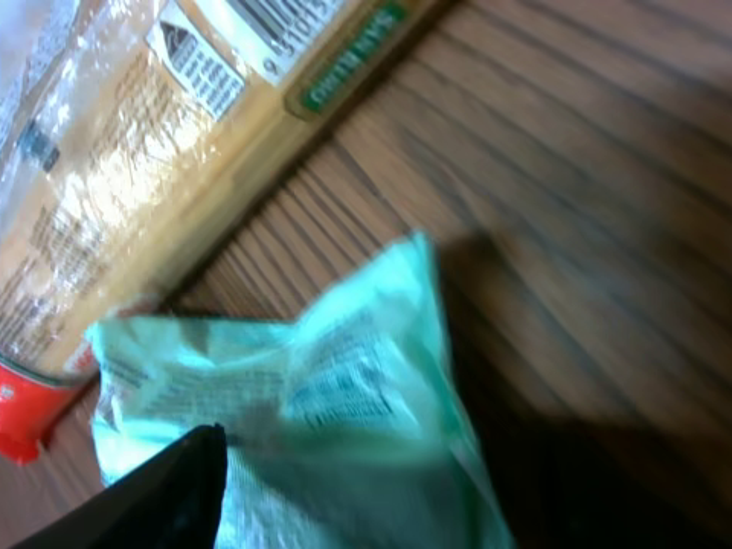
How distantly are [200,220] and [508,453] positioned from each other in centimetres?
9.1

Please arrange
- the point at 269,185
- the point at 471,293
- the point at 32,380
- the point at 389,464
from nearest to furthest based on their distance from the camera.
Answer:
the point at 389,464 → the point at 471,293 → the point at 269,185 → the point at 32,380

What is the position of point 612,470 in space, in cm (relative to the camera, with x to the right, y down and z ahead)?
(3.6, 2.9, 7.1)

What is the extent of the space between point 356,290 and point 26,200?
3.84 inches

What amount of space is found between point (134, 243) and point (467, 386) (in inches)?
3.51

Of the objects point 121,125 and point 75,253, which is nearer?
point 121,125

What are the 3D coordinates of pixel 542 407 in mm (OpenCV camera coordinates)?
(36, 28, 100)

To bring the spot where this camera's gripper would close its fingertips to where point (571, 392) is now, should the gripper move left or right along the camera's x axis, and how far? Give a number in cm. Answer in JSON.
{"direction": "right", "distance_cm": 3.7}

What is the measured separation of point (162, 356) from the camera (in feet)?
0.405

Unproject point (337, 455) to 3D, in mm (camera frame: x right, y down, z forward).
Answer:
(-5, 32, 87)

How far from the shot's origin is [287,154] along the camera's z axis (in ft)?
0.388

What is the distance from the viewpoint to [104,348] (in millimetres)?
125

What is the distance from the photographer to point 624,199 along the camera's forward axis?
89mm

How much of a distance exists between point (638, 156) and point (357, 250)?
0.210 ft

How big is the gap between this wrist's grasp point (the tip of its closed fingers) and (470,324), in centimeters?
3.3

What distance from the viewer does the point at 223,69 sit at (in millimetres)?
100

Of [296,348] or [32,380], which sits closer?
[296,348]

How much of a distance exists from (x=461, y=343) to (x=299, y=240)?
2.00 inches

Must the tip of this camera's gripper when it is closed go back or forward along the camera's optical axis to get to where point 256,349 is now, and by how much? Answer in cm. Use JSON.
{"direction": "forward", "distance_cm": 2.8}

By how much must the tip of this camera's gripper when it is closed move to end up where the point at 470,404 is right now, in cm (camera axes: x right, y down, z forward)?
(1.9, -0.6, 1.4)

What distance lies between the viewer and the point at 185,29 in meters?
0.099

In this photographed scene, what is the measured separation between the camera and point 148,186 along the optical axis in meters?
0.117

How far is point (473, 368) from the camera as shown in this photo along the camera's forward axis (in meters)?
0.108

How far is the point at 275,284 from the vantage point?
0.138 meters

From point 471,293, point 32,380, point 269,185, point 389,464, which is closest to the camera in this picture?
point 389,464

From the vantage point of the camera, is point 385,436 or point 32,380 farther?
point 32,380
